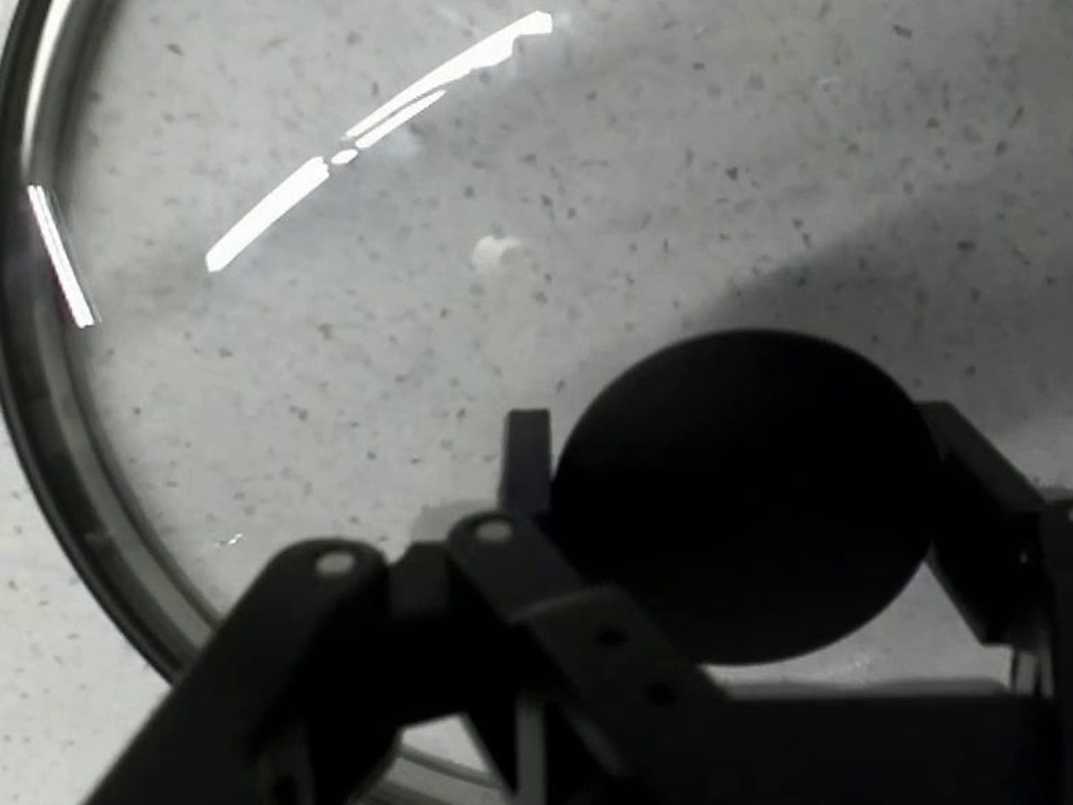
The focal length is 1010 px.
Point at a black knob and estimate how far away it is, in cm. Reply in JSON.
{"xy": [751, 517], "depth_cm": 14.8}
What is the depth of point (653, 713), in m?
0.084
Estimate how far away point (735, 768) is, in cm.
7.7
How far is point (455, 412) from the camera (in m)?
0.218
